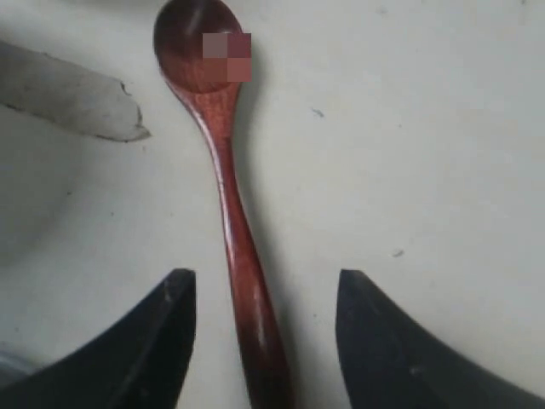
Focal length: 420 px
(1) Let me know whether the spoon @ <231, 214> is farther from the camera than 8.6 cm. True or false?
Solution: True.
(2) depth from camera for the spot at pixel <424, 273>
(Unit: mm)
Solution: 166 mm.
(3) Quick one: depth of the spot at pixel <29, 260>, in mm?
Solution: 155 mm.
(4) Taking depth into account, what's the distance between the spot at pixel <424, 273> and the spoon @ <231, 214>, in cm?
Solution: 7.9 cm.
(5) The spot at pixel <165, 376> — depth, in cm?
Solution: 8.8 cm.
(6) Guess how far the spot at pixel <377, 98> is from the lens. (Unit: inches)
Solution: 7.8 in.
